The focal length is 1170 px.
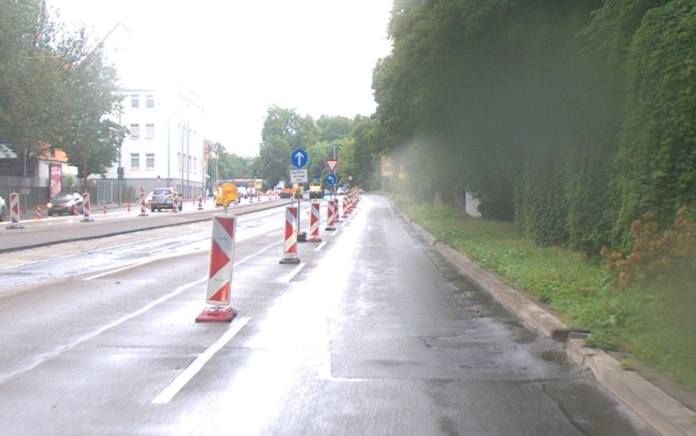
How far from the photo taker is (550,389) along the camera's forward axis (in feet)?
30.3

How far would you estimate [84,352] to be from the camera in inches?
446

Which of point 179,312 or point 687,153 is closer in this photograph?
point 179,312

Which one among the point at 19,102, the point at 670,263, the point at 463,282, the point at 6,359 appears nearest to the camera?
the point at 6,359

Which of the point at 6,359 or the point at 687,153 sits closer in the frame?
the point at 6,359

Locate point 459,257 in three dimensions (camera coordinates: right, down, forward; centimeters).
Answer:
(261, 87, 2708)

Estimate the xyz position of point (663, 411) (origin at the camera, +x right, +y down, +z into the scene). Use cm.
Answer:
(216, 126, 793)

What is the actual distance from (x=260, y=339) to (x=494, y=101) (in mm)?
23833

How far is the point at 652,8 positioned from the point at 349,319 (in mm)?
9218

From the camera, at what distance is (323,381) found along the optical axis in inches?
382

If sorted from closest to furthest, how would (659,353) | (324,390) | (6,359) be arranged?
(324,390), (659,353), (6,359)

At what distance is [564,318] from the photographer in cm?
1316

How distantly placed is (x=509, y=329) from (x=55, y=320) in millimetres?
5505

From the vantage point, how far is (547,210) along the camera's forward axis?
29.2 meters

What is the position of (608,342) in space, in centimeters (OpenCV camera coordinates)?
(246, 112, 1093)

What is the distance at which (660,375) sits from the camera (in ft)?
30.0

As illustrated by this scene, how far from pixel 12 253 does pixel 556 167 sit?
43.9 ft

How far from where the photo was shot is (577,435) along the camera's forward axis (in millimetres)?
7599

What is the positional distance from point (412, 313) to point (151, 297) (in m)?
4.36

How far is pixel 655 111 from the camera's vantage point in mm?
17893

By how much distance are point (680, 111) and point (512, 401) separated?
1007 cm

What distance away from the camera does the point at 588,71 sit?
2270cm
